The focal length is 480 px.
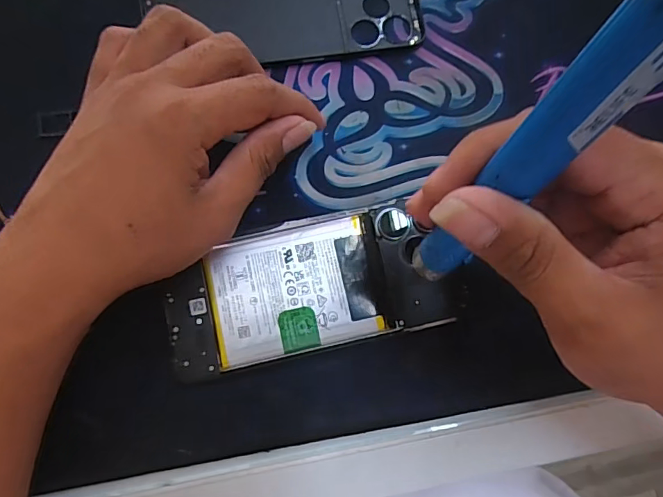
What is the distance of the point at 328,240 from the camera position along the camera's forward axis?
26.2 centimetres

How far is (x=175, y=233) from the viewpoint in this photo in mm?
208

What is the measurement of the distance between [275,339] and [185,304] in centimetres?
5.1

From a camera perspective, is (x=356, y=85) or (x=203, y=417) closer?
(x=203, y=417)

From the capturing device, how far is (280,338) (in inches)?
9.91

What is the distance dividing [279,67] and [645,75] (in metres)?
0.218

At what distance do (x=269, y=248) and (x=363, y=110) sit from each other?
102 mm

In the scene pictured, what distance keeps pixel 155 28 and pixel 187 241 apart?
0.313 feet

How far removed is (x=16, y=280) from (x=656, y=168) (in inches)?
9.20

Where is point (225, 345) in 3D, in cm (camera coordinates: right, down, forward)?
(-5.5, 5.1, 24.9)

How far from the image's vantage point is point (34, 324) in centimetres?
18.9

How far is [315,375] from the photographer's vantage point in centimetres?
25.7

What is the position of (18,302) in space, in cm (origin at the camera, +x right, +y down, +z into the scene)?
(-12.4, 2.2, 18.9)

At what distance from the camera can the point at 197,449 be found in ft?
0.809

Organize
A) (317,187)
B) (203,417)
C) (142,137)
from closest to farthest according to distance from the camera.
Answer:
(142,137) → (203,417) → (317,187)

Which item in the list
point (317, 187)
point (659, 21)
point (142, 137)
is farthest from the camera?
point (317, 187)

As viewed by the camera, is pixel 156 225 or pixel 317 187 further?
pixel 317 187

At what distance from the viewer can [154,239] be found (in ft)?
0.662

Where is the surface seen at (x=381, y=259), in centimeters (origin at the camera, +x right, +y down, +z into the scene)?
(2.8, 0.6, 26.4)

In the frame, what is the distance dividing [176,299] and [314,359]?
80 mm

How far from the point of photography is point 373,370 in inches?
10.18

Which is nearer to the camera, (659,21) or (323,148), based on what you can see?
(659,21)

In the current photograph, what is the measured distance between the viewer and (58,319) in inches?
7.59
